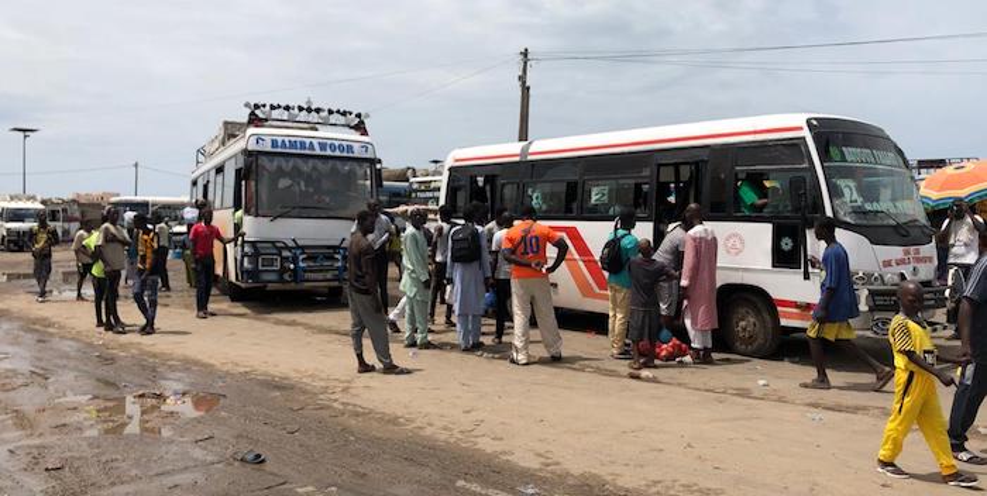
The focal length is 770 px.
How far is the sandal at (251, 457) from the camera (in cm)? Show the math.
Endpoints: (236, 458), (266, 460)
Physical span ≈ 21.0 cm
Span in pixels = √((266 − 236)² + (460 − 458)²) = 30 px
Depth = focal length × physical span ÷ span in pixels = 770 × 21.0 ÷ 30 = 539.0 cm
